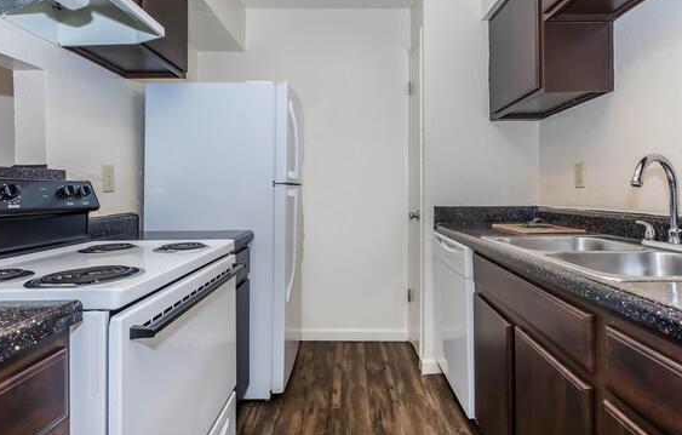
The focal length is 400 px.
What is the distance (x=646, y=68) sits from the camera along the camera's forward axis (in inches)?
59.5

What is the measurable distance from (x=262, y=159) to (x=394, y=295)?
146cm

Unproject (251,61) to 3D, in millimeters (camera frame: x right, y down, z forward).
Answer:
(-638, -1114, 2804)

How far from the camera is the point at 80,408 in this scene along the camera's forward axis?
72cm

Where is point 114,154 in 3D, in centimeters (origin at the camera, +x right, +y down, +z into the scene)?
(-107, -30, 187)

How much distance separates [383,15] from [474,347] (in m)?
2.29

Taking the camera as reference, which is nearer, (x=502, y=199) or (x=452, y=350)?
(x=452, y=350)

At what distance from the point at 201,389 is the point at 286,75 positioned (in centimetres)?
224

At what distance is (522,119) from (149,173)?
2065mm

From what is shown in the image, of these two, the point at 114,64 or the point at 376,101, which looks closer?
the point at 114,64

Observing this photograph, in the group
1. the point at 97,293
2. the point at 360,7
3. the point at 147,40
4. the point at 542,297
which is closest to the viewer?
the point at 97,293

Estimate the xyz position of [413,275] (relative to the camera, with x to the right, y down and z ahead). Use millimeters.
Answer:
(488, 387, 2693)

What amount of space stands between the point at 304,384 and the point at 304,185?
4.29ft

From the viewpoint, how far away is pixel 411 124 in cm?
271

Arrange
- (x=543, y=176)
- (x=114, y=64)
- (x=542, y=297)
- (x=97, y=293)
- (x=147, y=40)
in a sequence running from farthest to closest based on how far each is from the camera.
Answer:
(x=543, y=176), (x=114, y=64), (x=147, y=40), (x=542, y=297), (x=97, y=293)

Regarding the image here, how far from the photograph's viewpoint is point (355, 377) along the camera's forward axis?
2.32m

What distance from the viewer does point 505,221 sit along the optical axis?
7.68ft

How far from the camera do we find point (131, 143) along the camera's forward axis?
2.02m

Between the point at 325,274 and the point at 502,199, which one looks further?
the point at 325,274

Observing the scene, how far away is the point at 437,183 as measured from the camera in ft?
7.71

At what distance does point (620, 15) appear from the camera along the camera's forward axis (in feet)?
5.36

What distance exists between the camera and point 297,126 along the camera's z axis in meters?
2.19

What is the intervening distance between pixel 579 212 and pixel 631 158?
360mm
